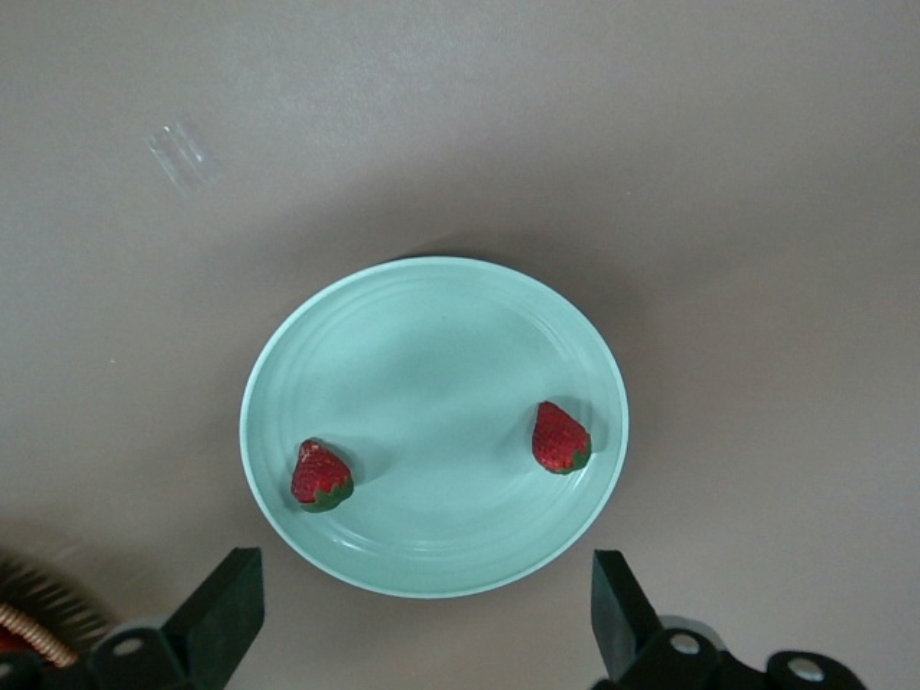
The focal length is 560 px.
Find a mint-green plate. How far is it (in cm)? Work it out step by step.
Location: (433, 347)
Edge pixels: (239, 428), (627, 428)
Size in pixels = 627 - 239 = 388 px
Physical size ~ 19.4 cm
Distance from the camera = focal length * physical size / size in pixels = 560 * 19.4 / 388 = 28.0 cm
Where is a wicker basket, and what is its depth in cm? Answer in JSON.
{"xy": [30, 631], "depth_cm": 29.1}
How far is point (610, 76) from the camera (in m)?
0.255
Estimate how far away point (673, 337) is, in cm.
30.3
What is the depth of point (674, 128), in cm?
26.5
